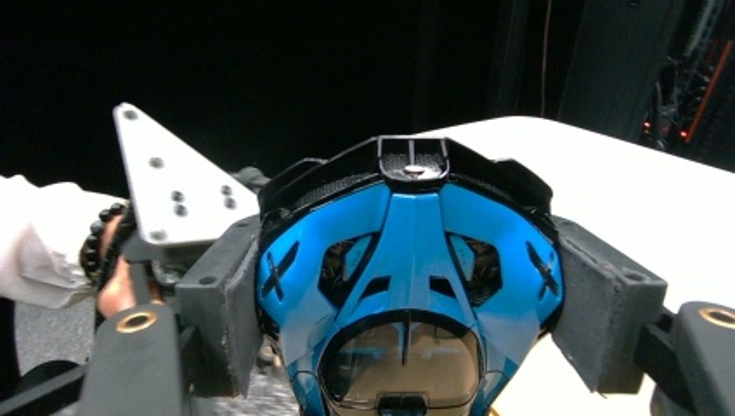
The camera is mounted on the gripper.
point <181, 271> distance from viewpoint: 7.5 inches.
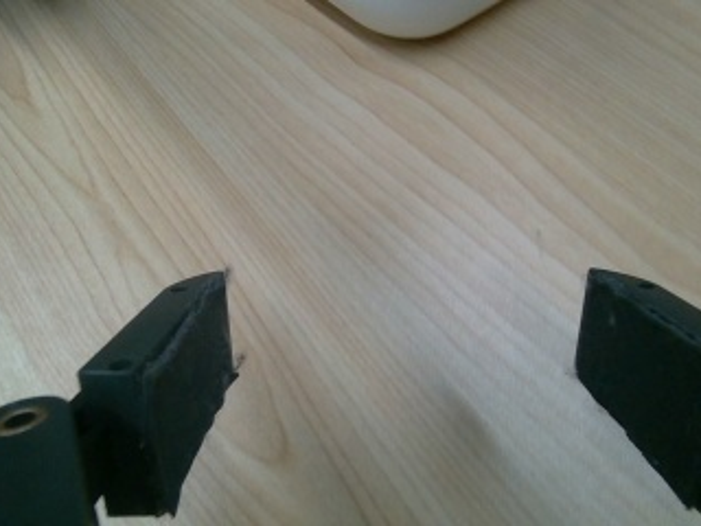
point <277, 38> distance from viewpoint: 7.6 inches.
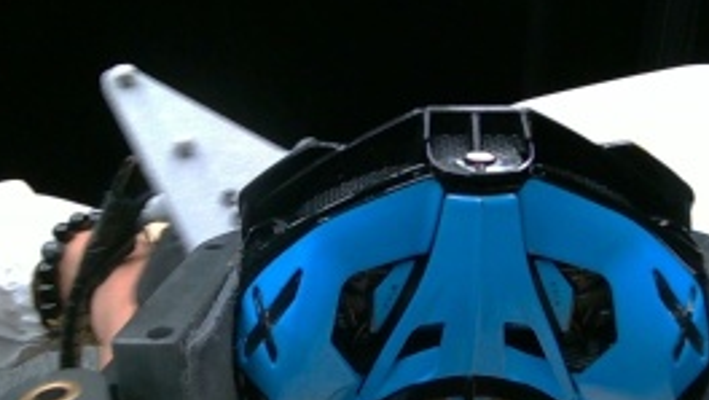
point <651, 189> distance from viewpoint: 2.9 inches.
